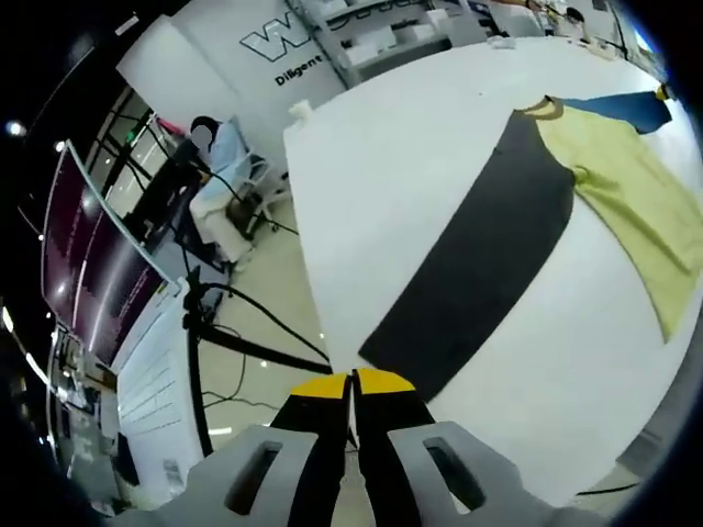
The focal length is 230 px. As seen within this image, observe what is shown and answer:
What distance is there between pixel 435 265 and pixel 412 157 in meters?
0.205

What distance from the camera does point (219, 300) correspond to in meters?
1.850

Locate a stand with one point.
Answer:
[198, 329]

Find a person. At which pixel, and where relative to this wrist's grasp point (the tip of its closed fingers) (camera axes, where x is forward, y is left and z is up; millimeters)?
(213, 153), offset (1322, 1126, 919)

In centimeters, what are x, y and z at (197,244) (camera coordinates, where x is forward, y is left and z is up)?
(155.9, 127.8, 15.0)

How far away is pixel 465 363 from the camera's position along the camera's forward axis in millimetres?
171

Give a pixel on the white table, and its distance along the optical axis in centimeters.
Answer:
(395, 188), 32.3 centimeters

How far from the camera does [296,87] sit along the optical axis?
186.9 cm

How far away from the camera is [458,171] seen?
0.283 metres

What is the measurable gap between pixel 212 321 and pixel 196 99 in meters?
2.154

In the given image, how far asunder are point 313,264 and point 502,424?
29.3 cm

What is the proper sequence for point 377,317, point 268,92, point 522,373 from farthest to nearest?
point 268,92
point 377,317
point 522,373

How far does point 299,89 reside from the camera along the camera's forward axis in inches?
74.76

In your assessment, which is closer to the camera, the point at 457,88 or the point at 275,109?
the point at 457,88

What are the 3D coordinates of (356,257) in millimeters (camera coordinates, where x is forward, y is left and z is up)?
(290, 0, 7)

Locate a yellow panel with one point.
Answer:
(637,198)

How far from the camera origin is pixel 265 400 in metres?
1.136

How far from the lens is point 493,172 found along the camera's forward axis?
0.826 feet

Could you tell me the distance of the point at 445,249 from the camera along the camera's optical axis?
0.235m

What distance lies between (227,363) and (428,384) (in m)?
1.715

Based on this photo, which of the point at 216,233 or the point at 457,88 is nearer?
the point at 457,88

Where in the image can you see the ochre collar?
(540, 107)
